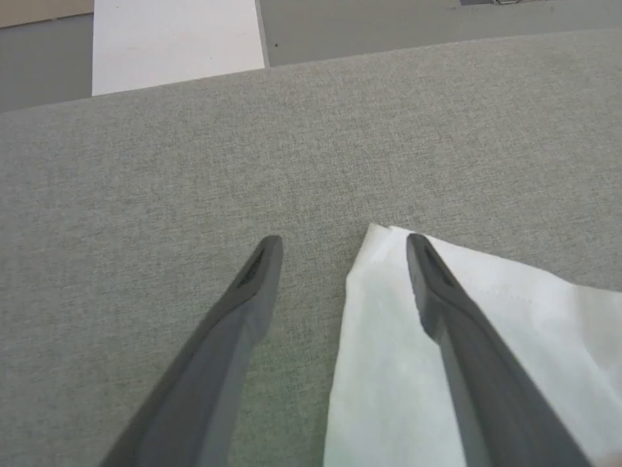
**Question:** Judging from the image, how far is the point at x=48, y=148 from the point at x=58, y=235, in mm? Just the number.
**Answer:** 46

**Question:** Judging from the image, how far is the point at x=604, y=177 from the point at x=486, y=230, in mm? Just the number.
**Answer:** 71

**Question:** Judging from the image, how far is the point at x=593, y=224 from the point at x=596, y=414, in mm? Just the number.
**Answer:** 82

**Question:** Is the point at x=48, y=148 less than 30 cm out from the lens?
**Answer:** Yes

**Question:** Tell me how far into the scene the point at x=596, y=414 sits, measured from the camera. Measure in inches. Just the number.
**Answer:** 4.6

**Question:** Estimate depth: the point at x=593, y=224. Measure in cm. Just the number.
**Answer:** 13.6

